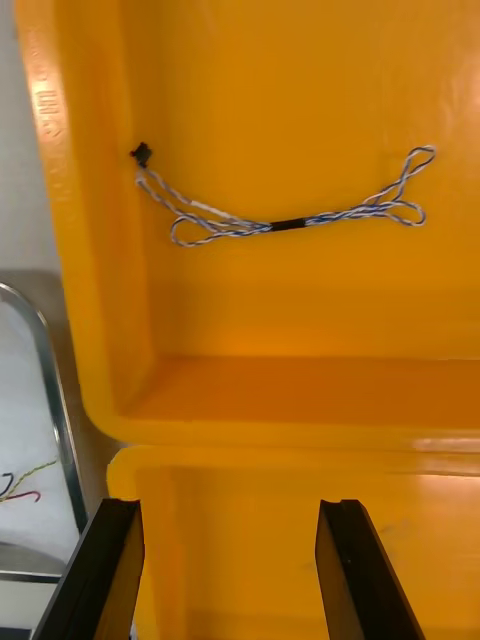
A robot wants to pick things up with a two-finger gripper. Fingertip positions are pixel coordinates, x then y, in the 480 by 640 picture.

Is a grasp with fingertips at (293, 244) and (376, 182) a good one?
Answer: No

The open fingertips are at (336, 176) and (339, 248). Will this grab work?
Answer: Yes

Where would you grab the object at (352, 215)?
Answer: [[331, 262], [335, 162]]

